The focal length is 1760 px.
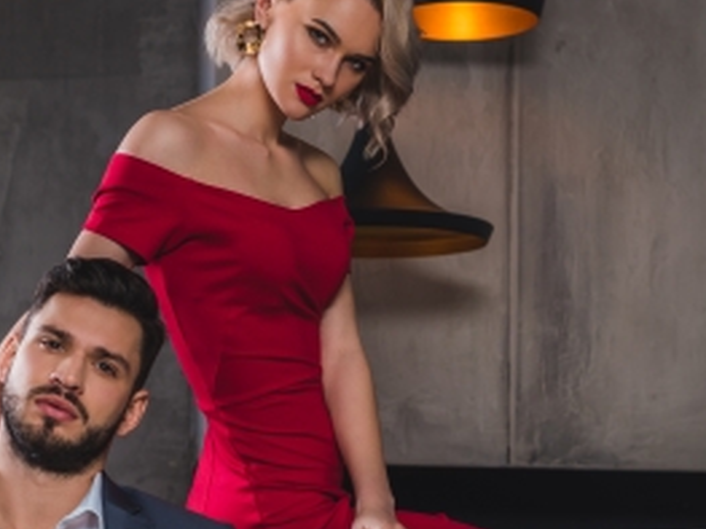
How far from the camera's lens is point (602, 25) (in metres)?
4.88

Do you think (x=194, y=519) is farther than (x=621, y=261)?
No

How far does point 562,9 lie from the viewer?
4.87m

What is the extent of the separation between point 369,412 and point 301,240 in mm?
325

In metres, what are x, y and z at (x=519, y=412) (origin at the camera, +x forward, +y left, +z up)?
(4.75, -0.45, -0.40)

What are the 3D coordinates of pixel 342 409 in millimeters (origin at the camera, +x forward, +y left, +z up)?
(3074, 19, -254)

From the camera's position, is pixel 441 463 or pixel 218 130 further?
pixel 441 463

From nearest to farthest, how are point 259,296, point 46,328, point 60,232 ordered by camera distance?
point 46,328
point 259,296
point 60,232

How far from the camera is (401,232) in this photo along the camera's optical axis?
4137mm

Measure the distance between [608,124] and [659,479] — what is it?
99cm

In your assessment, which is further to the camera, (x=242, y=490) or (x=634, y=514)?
(x=634, y=514)

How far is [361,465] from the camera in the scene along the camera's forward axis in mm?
3000

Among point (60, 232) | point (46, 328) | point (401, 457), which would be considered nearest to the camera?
point (46, 328)

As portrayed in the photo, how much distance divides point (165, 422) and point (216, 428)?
101 inches

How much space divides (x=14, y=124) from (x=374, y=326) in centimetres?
163

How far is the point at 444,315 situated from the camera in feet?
15.5

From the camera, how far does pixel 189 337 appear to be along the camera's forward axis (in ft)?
9.77

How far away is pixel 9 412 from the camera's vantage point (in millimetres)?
2469

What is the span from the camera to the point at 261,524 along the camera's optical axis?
2.95 m

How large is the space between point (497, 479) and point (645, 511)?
44cm

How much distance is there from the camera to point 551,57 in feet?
15.9

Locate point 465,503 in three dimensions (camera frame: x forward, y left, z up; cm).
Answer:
(488, -31, -66)

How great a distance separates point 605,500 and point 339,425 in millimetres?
2011
